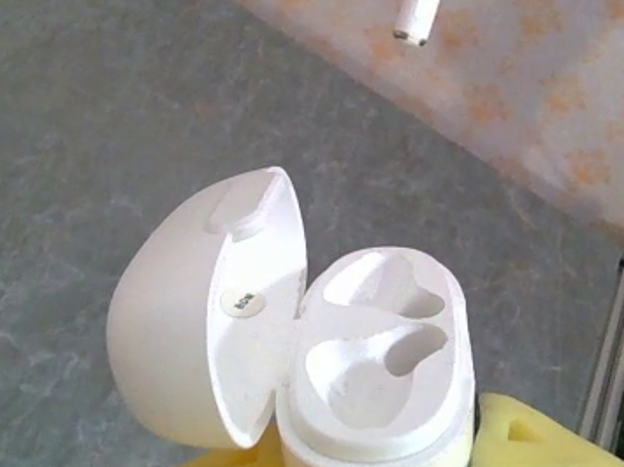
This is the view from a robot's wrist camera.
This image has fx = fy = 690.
1. ok so the spot at [213, 90] and the charging case seen at [362, 385], which one is further away from the camera in this shot
Return JSON.
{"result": "spot at [213, 90]"}
2. Depth reading at the white earbud seen at [420, 2]? Answer in metres. Return JSON.
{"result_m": 0.116}
3. Need depth of the spot at [236, 69] from the camera. Answer in metres. Return JSON.
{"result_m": 0.751}
4. Pick the farther one: the spot at [166, 162] or the spot at [29, 373]. Return JSON.
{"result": "spot at [166, 162]"}
